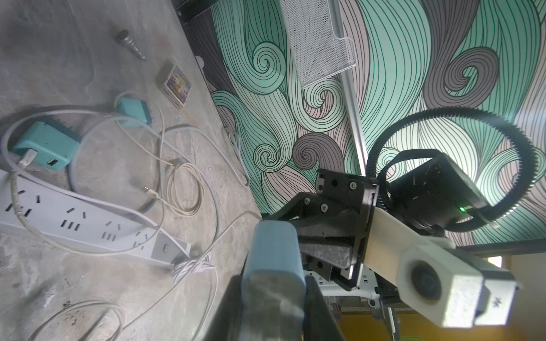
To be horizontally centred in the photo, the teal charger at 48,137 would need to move right.
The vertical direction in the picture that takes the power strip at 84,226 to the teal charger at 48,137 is up.
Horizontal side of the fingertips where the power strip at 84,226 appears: left
